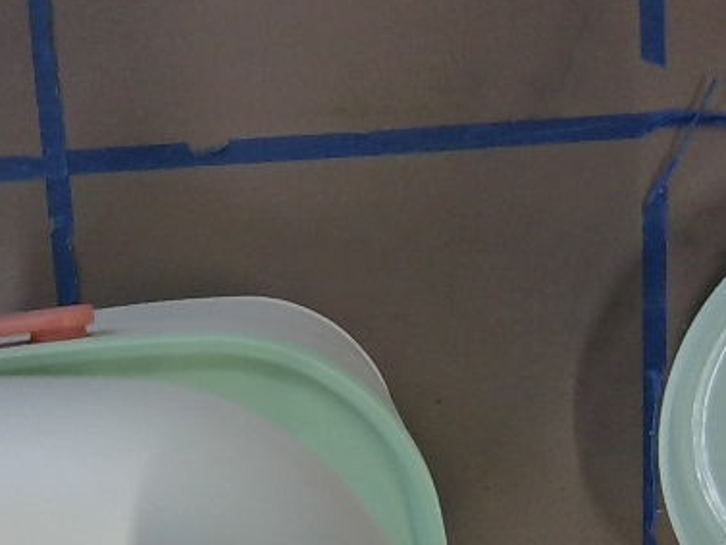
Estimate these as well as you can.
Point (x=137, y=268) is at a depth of 371 mm.
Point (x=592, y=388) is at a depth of 381 mm.
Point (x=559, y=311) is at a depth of 377 mm.
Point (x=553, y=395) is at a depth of 380 mm.
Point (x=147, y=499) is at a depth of 168 mm.
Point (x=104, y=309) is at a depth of 337 mm.
